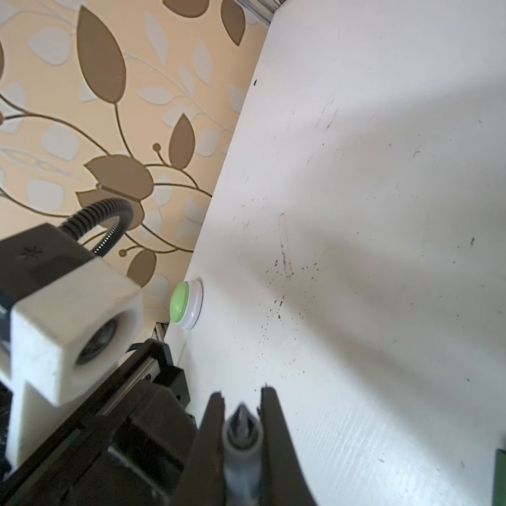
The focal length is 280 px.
[request] How far does the green cap at (180, 292) sit to either side of the jaws?
[reply] Laterally, the green cap at (180, 292) lies away from the gripper tips by 10.3 cm to the left.
[request] Teleop check — nudging the hand 50 cm forward, would it still be short of the green cap at (180, 292)?
[reply] no
